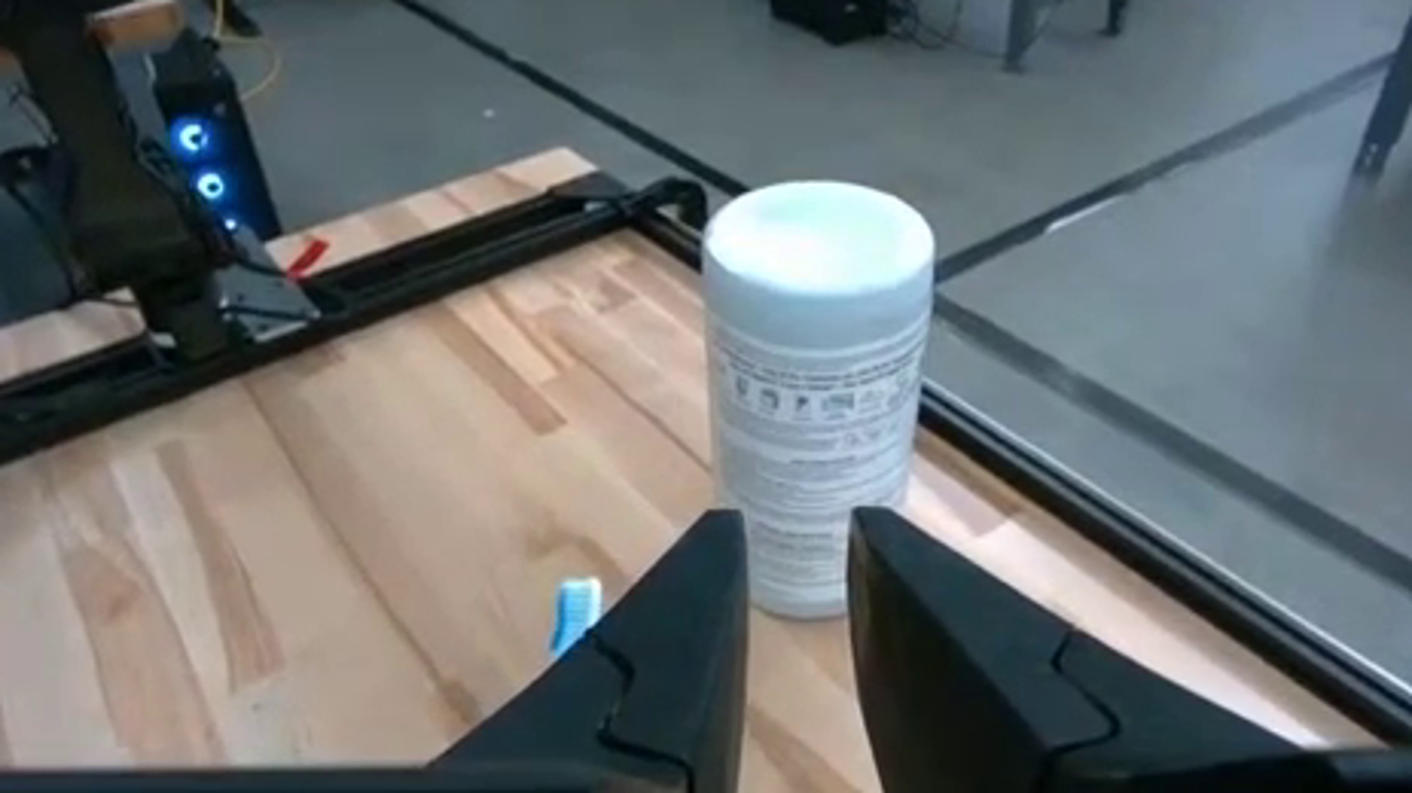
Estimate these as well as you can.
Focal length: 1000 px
Question: The white canister located at (815, 385): how wide?
(1) 5 cm
(2) 10 cm
Answer: 2

Question: Report the depth value at the white canister located at (815, 385).
(1) 24 cm
(2) 82 cm
(3) 45 cm
(4) 151 cm
Answer: 3

Question: Before I go further, how long is the white canister located at (815, 385)?
(1) 23 cm
(2) 50 cm
Answer: 1

